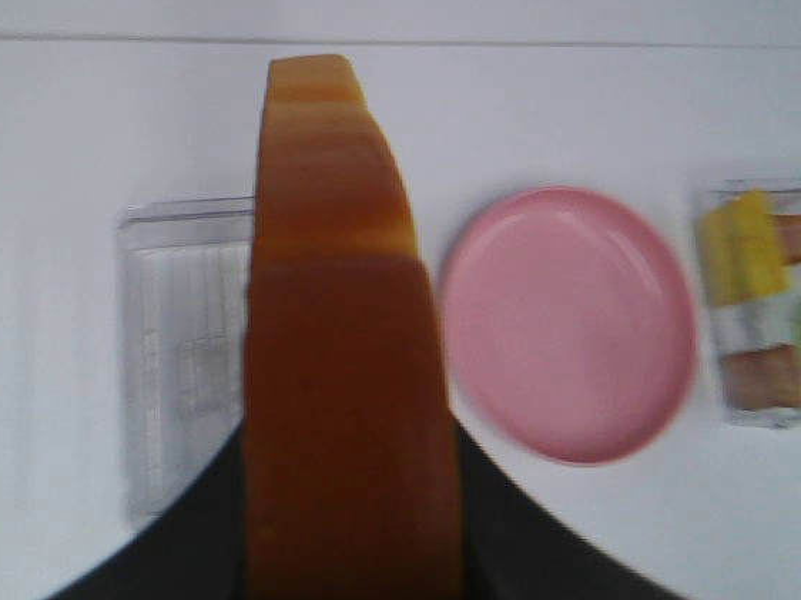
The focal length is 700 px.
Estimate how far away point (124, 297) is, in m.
0.47
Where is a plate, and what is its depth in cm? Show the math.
Position in the image: (570, 325)
Opposite edges: (568, 188), (568, 461)
Size in the image = 461 − 188 = 273 px
Actual size ≈ 19.7 cm
Distance = focal length × actual size ÷ size in the image = 700 × 19.7 ÷ 273 = 50.5 cm
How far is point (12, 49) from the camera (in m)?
0.50
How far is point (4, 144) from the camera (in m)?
0.48
